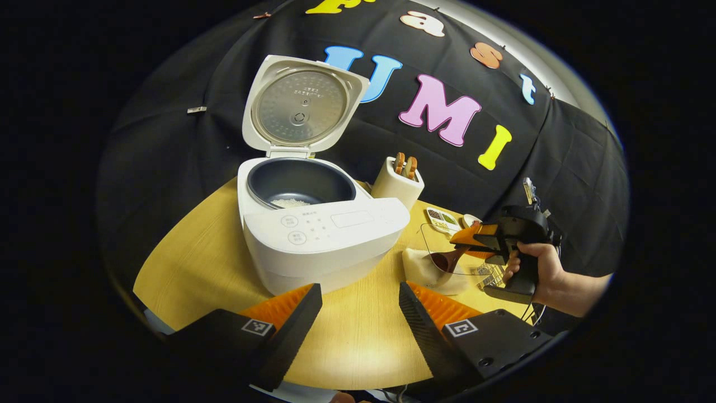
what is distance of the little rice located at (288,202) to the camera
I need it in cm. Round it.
40cm
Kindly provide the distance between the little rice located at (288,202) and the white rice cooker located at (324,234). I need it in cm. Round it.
27cm
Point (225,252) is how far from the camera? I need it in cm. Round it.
27cm
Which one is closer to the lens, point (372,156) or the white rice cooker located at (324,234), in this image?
The white rice cooker located at (324,234)
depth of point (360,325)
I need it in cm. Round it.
25cm
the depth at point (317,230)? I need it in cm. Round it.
17cm
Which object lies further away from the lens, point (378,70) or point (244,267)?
Point (378,70)
